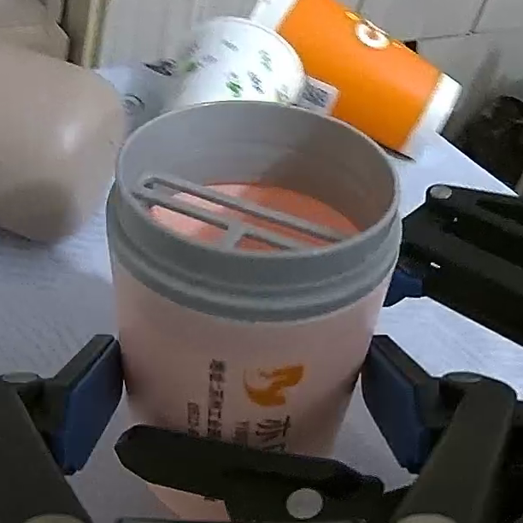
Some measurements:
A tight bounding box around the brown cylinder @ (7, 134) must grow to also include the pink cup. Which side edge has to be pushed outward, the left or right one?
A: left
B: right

B

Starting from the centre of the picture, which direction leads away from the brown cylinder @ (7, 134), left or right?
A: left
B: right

B

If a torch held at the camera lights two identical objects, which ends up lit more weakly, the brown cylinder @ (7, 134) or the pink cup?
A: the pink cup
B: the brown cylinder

B

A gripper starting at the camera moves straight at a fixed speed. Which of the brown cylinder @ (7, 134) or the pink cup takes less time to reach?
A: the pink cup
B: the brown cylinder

A

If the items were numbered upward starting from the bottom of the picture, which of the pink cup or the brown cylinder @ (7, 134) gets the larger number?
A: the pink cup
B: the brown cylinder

B

